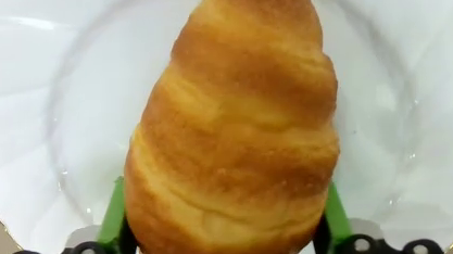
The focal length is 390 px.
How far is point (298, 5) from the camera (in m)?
0.095
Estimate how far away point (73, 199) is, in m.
0.156
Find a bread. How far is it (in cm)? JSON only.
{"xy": [233, 132], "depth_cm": 9.4}
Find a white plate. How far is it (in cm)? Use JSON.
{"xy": [22, 35], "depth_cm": 12.5}
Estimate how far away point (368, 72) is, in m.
0.124
